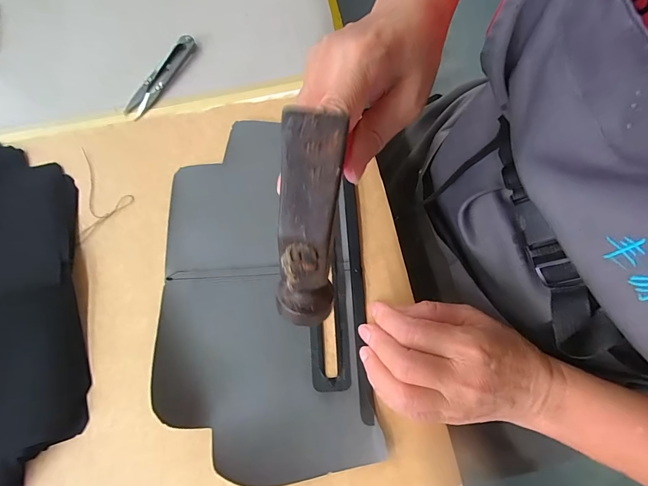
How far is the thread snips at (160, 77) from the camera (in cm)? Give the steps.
Edge pixels: (192, 36), (127, 115)
True size ≈ 10.3 cm
Size in the image = √((192 − 127)² + (115 − 36)²) = 102 px
Focal length ≈ 350 px
Distance = focal length × true size ÷ size in the image = 350 × 10.3 ÷ 102 = 35.3 cm
